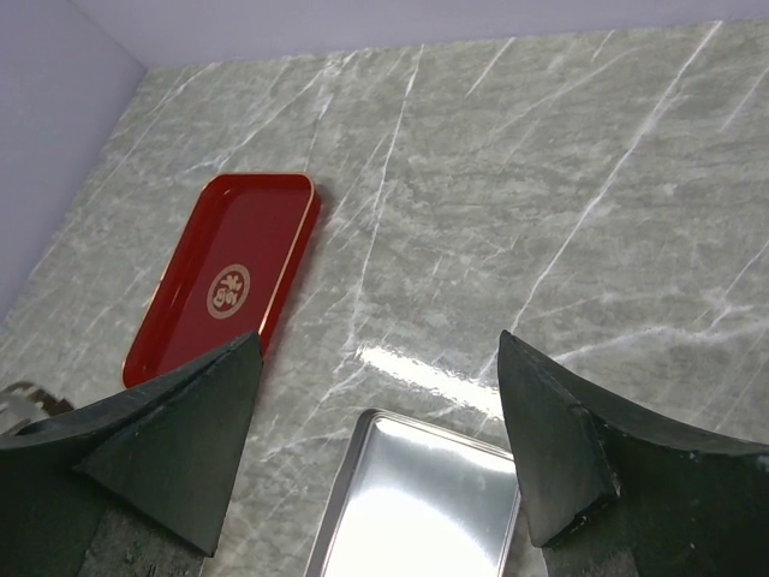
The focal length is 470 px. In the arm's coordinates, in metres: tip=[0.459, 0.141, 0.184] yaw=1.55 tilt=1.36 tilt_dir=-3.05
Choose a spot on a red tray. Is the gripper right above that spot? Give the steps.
Red tray: pixel (225, 283)
Where the gripper would land: (522, 427)
Offset right in the picture ≈ -0.270 m
Offset up in the picture ≈ 0.157 m
Picture right, in the arm's axes = (cos(yaw), sin(yaw)) = (cos(1.55), sin(1.55)) = (0.021, 1.000)
Picture up, in the arm's axes = (-sin(yaw), cos(yaw)) = (-1.000, 0.021)
Move = offset right × picture right + offset up × picture up = -0.270 × (0.021, 1.000) + 0.157 × (-1.000, 0.021) = (-0.163, -0.267) m
Goal = tip + move = (0.459, 0.141) + (-0.163, -0.267) = (0.296, -0.126) m
Length of the move = √((-0.163)² + (-0.267)²) = 0.313 m
Lined up (within 0.02 m)? 0.313 ≥ 0.02, so no
